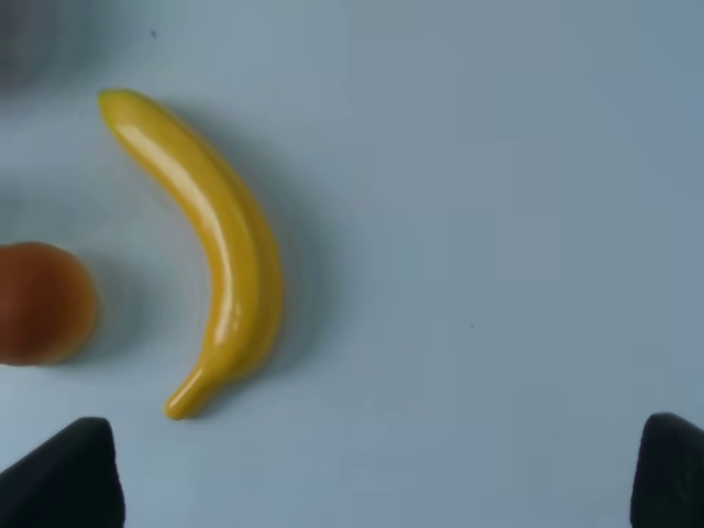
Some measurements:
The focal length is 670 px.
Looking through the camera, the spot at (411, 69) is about 42 centimetres away.
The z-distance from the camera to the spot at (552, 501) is 35 centimetres.
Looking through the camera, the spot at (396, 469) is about 36 centimetres away.
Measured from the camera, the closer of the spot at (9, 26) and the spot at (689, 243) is the spot at (689, 243).
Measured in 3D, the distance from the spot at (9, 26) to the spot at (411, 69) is 27 centimetres.
